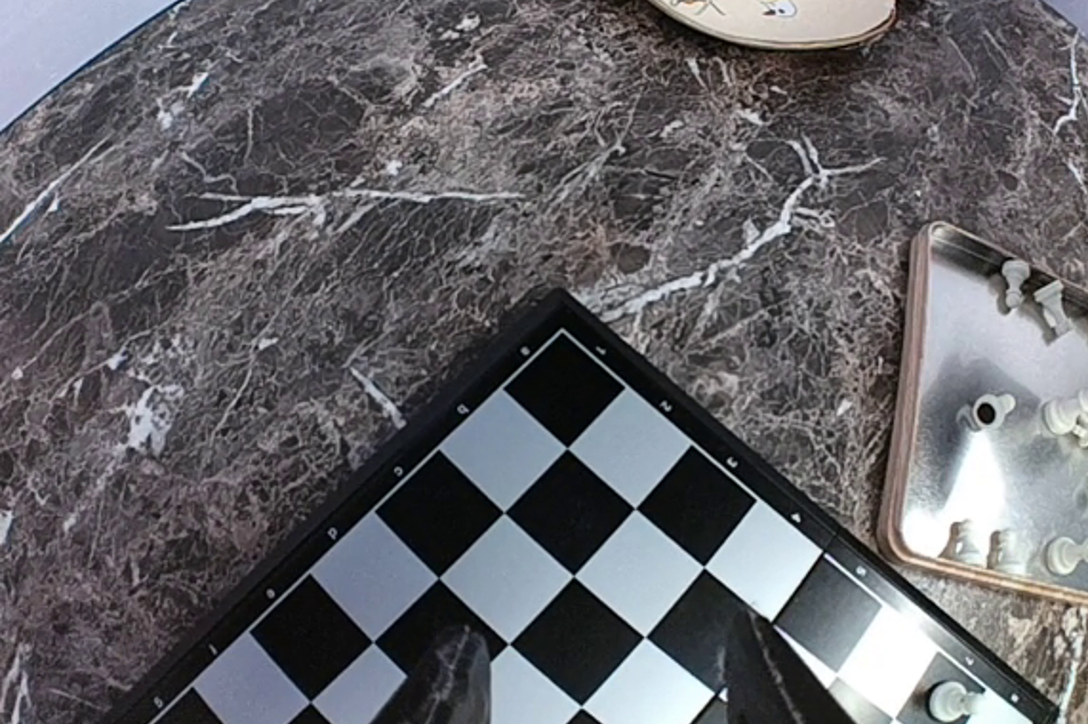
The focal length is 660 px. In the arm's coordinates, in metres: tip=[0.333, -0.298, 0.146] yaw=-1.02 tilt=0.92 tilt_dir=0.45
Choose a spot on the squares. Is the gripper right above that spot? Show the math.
Squares: pixel (572, 551)
Going straight down, the gripper lands at: (562, 641)
Offset right in the picture ≈ 0.003 m
Offset up in the picture ≈ 0.031 m
Picture right, in the arm's axes = (cos(yaw), sin(yaw)) = (cos(-1.02), sin(-1.02)) = (0.523, -0.852)
Picture up, in the arm's axes = (-sin(yaw), cos(yaw)) = (0.852, 0.523)
Move = offset right · picture right + offset up · picture up = 0.003 · (0.523, -0.852) + 0.031 · (0.852, 0.523) = (0.028, 0.014) m
Goal = tip + move = (0.333, -0.298) + (0.028, 0.014) = (0.361, -0.284) m
Length of the move = √(0.028² + 0.014²) = 0.031 m
Lined up (within 0.02 m)? 0.031 ≥ 0.02, so no
